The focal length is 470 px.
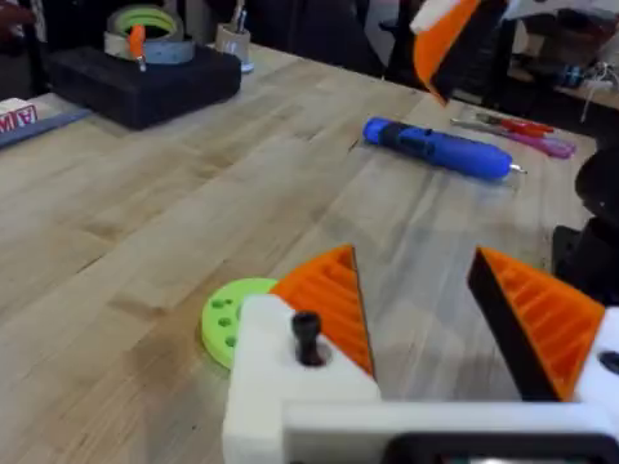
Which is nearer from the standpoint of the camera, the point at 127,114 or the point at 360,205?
the point at 360,205

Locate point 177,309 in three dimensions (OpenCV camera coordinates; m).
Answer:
(-0.106, 0.062, 0.374)

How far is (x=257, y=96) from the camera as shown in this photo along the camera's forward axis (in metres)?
0.782

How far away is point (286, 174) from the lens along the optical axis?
58.0 centimetres

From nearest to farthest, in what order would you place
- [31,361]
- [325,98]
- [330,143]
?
1. [31,361]
2. [330,143]
3. [325,98]

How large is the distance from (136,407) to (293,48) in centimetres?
157.0

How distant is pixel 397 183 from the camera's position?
60.5cm

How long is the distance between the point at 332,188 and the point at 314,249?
0.418ft

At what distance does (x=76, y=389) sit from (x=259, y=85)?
2.088 feet

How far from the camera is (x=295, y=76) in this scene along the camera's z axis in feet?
2.933

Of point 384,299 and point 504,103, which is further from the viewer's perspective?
point 504,103

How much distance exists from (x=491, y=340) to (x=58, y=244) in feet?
1.272

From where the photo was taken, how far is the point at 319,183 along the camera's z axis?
574 mm

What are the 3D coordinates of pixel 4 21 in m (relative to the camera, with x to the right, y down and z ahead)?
(-0.837, -0.579, 1.280)

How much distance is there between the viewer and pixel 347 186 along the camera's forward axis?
58.2 centimetres

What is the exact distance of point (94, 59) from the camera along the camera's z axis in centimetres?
63.6

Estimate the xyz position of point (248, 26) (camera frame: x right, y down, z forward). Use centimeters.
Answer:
(-22.1, -74.2, 170.0)

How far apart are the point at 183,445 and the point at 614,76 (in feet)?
6.669

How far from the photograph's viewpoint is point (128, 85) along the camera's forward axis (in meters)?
0.584

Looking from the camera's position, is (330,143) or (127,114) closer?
(127,114)

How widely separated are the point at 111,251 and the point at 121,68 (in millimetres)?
318

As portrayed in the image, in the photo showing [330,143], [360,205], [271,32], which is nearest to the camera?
[360,205]

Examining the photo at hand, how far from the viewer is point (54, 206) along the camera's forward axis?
0.459 meters
